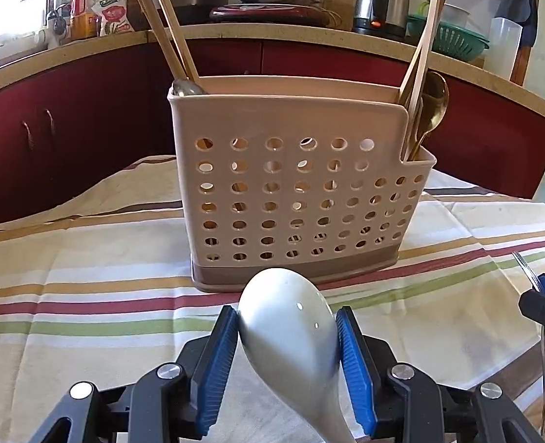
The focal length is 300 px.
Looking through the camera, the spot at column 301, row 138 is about 15.7cm away.
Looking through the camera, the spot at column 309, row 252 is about 21.4cm away.
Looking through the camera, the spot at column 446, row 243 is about 28.1cm away.
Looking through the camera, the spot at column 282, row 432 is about 14.0cm away.
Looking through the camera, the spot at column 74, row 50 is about 47.2cm away.
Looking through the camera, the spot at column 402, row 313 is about 21.0cm away.
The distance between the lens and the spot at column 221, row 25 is 60.0cm.
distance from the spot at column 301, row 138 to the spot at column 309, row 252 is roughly 8.9cm
